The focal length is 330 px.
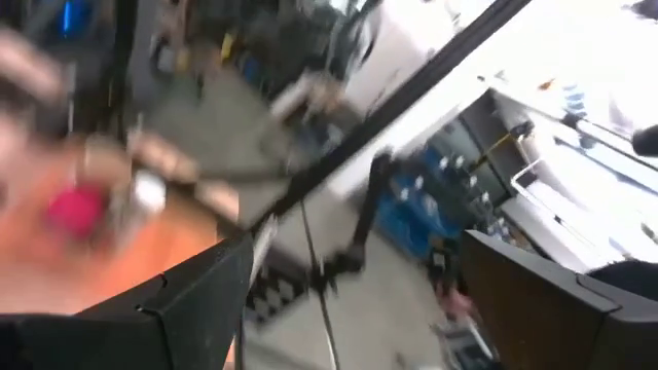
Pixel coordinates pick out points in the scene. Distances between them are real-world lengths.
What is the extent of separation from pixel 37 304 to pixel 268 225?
0.39 metres

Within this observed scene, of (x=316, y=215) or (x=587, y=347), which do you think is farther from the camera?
(x=316, y=215)

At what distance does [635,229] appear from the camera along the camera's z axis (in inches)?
140.07

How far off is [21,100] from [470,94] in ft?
15.54

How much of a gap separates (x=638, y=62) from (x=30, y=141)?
3.59 m

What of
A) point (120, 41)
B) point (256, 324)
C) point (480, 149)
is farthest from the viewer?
point (480, 149)

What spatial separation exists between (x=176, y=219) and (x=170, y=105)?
266.6 centimetres

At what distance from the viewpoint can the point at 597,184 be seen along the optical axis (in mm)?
3851

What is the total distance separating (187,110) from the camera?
3127 mm

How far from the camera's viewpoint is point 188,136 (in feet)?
9.18

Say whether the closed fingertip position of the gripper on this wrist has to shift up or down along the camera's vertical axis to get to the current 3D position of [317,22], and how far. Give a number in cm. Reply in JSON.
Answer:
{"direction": "up", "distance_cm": 21.0}

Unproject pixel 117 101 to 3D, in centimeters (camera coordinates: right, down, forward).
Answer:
(-34.1, -13.9, 52.7)

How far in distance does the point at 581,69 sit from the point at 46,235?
3.80m

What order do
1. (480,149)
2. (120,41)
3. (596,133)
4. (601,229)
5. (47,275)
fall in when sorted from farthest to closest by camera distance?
(480,149), (601,229), (596,133), (120,41), (47,275)

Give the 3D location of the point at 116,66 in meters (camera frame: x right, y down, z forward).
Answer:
(-0.331, -0.188, 0.509)

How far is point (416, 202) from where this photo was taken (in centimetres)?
501.1

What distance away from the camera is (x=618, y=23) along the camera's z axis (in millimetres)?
2485

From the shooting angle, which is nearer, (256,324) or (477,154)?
(256,324)

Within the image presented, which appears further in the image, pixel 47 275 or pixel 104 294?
pixel 104 294

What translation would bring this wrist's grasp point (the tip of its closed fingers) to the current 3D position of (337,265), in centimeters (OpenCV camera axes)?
(0.6, 17.2, 71.4)

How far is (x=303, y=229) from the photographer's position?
340.3cm

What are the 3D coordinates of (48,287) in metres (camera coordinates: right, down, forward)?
(-0.329, 0.115, 0.384)

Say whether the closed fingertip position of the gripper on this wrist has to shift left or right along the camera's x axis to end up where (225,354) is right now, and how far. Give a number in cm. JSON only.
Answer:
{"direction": "left", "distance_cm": 3.7}

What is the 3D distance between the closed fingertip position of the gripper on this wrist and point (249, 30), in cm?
35.6

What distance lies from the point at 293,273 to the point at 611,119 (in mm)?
3655

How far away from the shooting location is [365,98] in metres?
4.86

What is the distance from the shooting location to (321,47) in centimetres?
38.7
